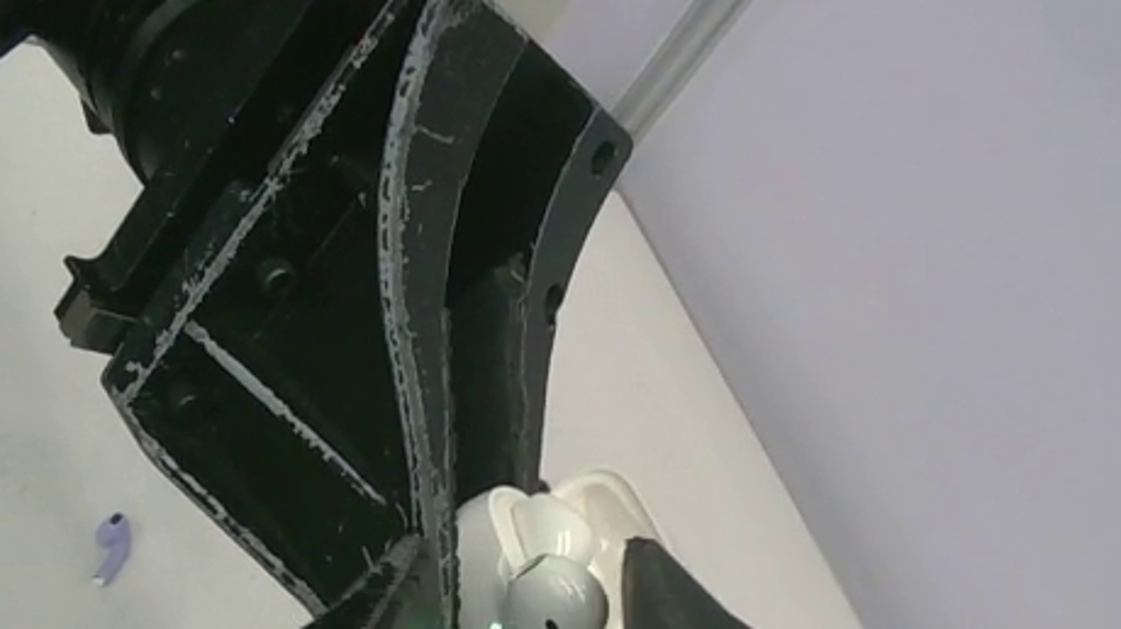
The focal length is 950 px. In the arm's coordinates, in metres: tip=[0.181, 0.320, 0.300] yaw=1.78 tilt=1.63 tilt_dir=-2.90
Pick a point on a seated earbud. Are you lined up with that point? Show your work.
Seated earbud: pixel (549, 610)
Going straight down, the gripper lands at: (502, 584)
Error right in the picture: about 0.006 m
Error up in the picture: about -0.005 m
Picture right, in the arm's axes = (cos(yaw), sin(yaw)) = (cos(1.78), sin(1.78)) = (-0.208, 0.978)
Picture up, in the arm's axes = (-sin(yaw), cos(yaw)) = (-0.978, -0.208)
Move = error right * picture right + error up * picture up = 0.006 * (-0.208, 0.978) + (-0.005) * (-0.978, -0.208) = (0.004, 0.007) m
Target = tip + move = (0.181, 0.320) + (0.004, 0.007) = (0.185, 0.327) m
Distance to move = sqrt(0.004^2 + 0.007^2) = 0.008 m
Lined up (within 0.02 m)? 0.008 < 0.02, so yes
